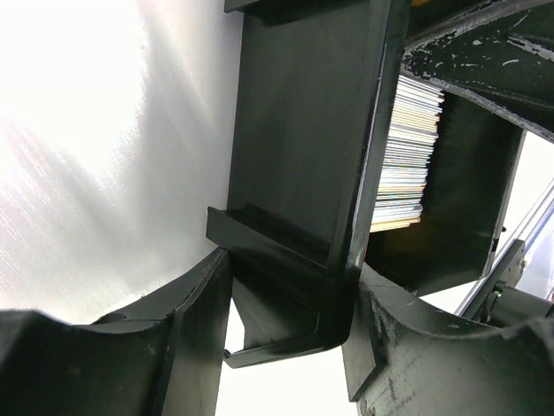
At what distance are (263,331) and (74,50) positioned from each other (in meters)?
0.114

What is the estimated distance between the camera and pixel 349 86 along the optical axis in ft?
0.306

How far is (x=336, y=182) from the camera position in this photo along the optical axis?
3.90 inches

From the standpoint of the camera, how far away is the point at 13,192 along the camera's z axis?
0.350 feet

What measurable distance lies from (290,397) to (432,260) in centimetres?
12.8

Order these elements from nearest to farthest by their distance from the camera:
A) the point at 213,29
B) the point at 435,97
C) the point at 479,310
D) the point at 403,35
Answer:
the point at 403,35, the point at 213,29, the point at 435,97, the point at 479,310

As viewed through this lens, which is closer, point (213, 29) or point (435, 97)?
point (213, 29)

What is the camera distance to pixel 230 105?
146 millimetres

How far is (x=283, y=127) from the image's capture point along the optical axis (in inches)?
4.65

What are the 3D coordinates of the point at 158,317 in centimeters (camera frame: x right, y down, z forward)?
(-2.5, 2.3, 7.3)

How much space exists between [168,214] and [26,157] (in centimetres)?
5.1

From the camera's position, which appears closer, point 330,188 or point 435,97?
point 330,188

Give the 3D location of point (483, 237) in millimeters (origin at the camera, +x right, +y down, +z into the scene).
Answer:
(116, 16, 191)

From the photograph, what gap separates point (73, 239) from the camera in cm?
12.1

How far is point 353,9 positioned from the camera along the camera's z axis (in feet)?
0.302

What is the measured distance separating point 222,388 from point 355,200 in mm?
143

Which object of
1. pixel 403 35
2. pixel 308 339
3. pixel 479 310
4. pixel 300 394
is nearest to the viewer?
pixel 403 35

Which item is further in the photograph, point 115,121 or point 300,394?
point 300,394

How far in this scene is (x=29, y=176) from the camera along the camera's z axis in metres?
0.108

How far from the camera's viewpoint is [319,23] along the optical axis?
0.101 meters

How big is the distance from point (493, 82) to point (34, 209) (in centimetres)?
15.9

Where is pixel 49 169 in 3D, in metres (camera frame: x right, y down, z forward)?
(-0.073, -0.012, 0.111)

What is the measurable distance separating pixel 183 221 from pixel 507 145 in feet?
0.555
